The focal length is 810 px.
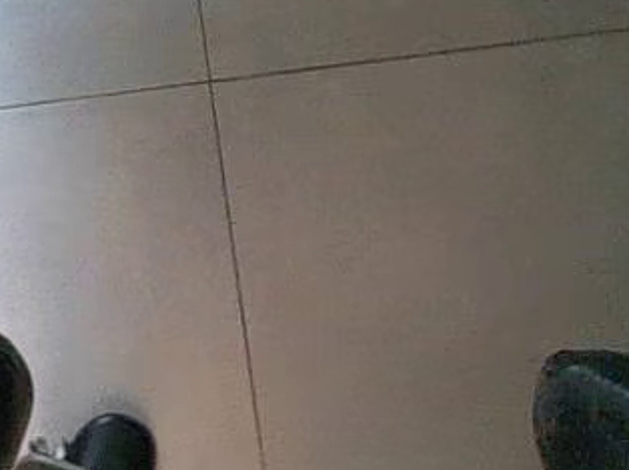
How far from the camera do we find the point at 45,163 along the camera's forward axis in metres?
0.594

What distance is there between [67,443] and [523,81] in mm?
439

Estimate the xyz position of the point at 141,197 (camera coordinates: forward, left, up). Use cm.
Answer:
(60.2, 13.0, 2.8)

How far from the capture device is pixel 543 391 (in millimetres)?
104

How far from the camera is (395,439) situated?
2.067 feet

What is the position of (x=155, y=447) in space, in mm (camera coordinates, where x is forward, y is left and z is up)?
(590, 119, -159)

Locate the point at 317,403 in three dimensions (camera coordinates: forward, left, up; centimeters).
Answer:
(61.7, -0.2, -12.9)

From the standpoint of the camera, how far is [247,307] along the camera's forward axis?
0.610 metres

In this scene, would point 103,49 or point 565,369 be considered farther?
point 103,49

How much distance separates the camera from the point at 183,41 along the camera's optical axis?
0.612 m

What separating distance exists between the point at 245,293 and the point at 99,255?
0.113 metres

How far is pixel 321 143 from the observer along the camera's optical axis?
622mm

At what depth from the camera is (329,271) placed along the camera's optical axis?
2.030ft

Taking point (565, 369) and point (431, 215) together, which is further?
point (431, 215)

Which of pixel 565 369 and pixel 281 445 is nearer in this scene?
pixel 565 369

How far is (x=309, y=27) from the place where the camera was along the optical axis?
62.3 centimetres

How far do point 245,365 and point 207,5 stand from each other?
0.270 metres

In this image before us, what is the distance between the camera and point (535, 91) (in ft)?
2.114

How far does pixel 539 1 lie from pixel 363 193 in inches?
7.60

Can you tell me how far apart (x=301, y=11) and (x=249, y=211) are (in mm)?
153

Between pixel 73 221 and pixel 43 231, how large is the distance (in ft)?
0.078
